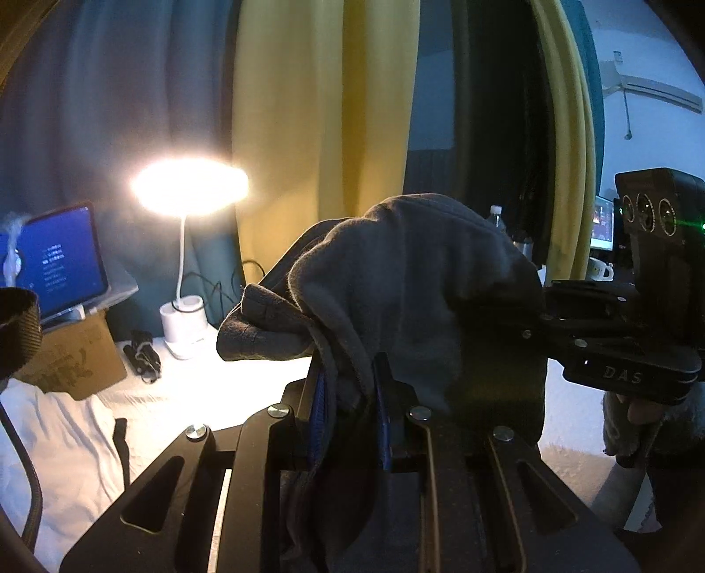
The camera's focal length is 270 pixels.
Query: Estimate, in the real 3D scene, the distance from the dark grey garment @ (410, 300) to the spot at pixel (540, 113). Answer in centimeters.
Result: ~113.4 centimetres
Query: Of the dark grey garment @ (410, 300) and the spot at pixel (172, 429), which sits deeper in the scene?
Result: The spot at pixel (172, 429), I'd say.
Query: Tell me how far it is between the spot at pixel (370, 188) and the spot at pixel (458, 292). Answer in centimeters.
Result: Roughly 40.9 centimetres in a straight line.
Query: How much more distant than the spot at pixel (458, 292) is the spot at pixel (540, 113) (centimeters)?
Result: About 54.6 centimetres further away.
Query: Distance of the spot at pixel (512, 306) from the lens (centimeters)?
Result: Somewhere near 13.5 centimetres.
Query: If you stretched a string from the spot at pixel (513, 328) straight to the spot at pixel (172, 429), how long would it be (centimeters)?
Result: They're about 37.6 centimetres apart.
